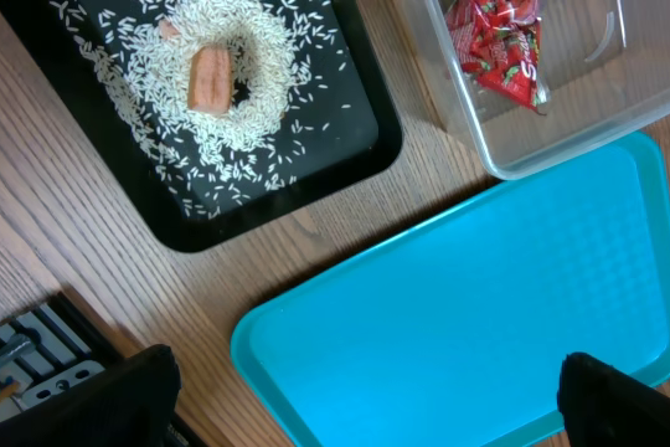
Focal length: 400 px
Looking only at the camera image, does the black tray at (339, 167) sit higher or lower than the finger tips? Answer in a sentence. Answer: The black tray at (339, 167) is higher in the camera image.
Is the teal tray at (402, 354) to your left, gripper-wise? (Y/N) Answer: N
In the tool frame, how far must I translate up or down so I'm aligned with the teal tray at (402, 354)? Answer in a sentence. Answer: In gripper coordinates, the vertical correction needed to align with the teal tray at (402, 354) is 21.2 cm down.
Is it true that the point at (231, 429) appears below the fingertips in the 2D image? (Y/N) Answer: Y.
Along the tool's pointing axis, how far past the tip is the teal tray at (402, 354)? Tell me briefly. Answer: 22.4 cm.
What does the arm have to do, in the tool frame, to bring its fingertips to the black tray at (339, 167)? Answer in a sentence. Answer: The gripper should go 2.4 cm to the left, 2.6 cm down and 23.2 cm forward.
